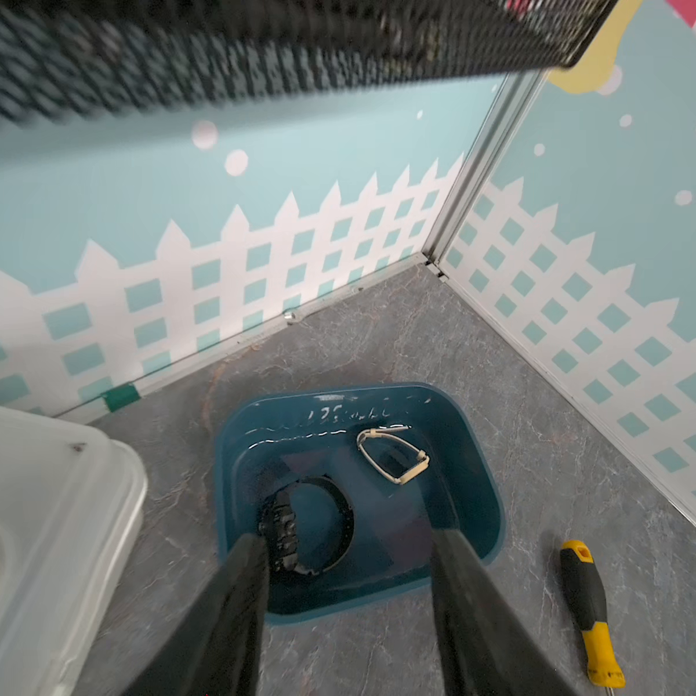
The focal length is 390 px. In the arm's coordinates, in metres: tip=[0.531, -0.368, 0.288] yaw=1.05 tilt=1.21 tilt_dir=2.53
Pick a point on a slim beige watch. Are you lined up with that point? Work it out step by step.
Slim beige watch: at (414, 471)
Where the gripper would land, going straight down: (258, 658)
Gap right in the picture ≈ 0.129 m
Gap up in the picture ≈ 0.135 m
Picture right, in the arm's axes = (cos(yaw), sin(yaw)) = (cos(1.05), sin(1.05)) = (0.498, 0.867)
Picture up, in the arm's axes = (-sin(yaw), cos(yaw)) = (-0.867, 0.498)
Move = gap right * picture right + gap up * picture up = 0.129 * (0.498, 0.867) + 0.135 * (-0.867, 0.498) = (-0.053, 0.179) m
New position = tip + move = (0.531, -0.368) + (-0.053, 0.179) = (0.478, -0.189) m
Distance to move = sqrt((-0.053)^2 + 0.179^2) = 0.187 m
Lined up (within 0.02 m)? 0.187 >= 0.02, so no
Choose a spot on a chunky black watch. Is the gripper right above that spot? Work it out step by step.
Chunky black watch: at (285, 524)
Where the gripper would land, going straight down: (258, 658)
Gap right in the picture ≈ 0.008 m
Gap up in the picture ≈ 0.081 m
Picture right, in the arm's axes = (cos(yaw), sin(yaw)) = (cos(1.05), sin(1.05)) = (0.498, 0.867)
Picture up, in the arm's axes = (-sin(yaw), cos(yaw)) = (-0.867, 0.498)
Move = gap right * picture right + gap up * picture up = 0.008 * (0.498, 0.867) + 0.081 * (-0.867, 0.498) = (-0.066, 0.047) m
New position = tip + move = (0.531, -0.368) + (-0.066, 0.047) = (0.465, -0.321) m
Distance to move = sqrt((-0.066)^2 + 0.047^2) = 0.081 m
Lined up (within 0.02 m)? 0.081 >= 0.02, so no
